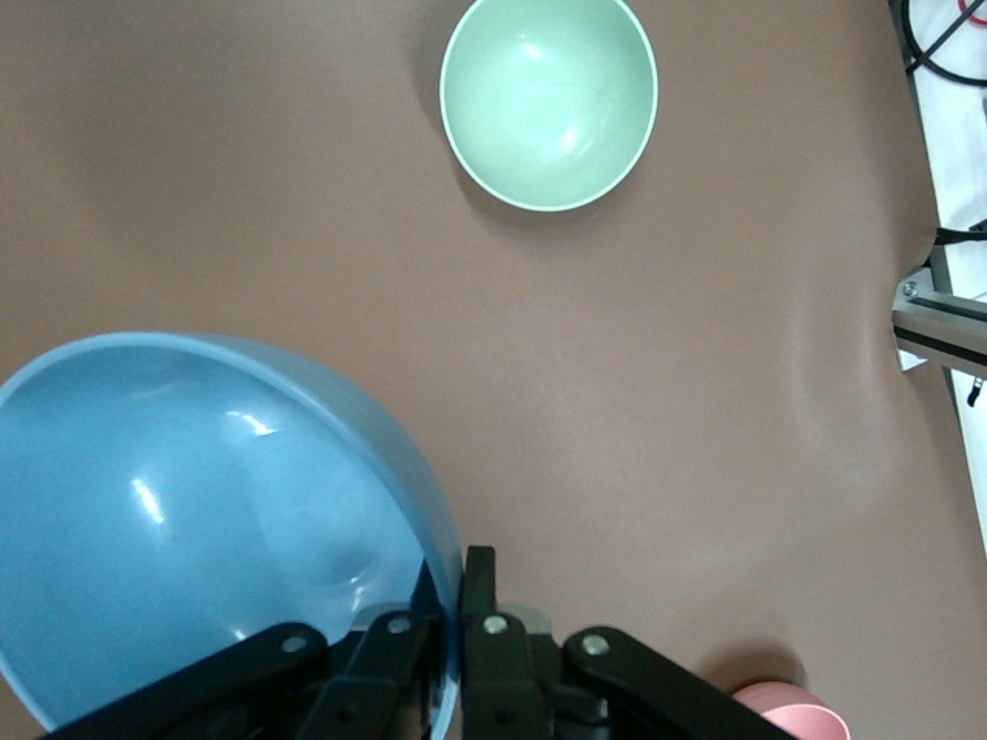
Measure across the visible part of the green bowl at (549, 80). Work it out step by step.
Physical size: about 13.3 cm
Opposite edges: (441, 105), (656, 105)
Apparent size = 656 - 441 = 215 px
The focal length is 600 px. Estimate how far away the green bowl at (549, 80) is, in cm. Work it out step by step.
Depth = focal length * physical size / apparent size = 600 * 13.3 / 215 = 37.1 cm
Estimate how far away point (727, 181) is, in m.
0.445
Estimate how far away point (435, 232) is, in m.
0.432
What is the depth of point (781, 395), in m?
0.506
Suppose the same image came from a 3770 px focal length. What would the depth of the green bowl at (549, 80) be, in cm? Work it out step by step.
Depth = focal length * physical size / apparent size = 3770 * 13.3 / 215 = 233.2 cm
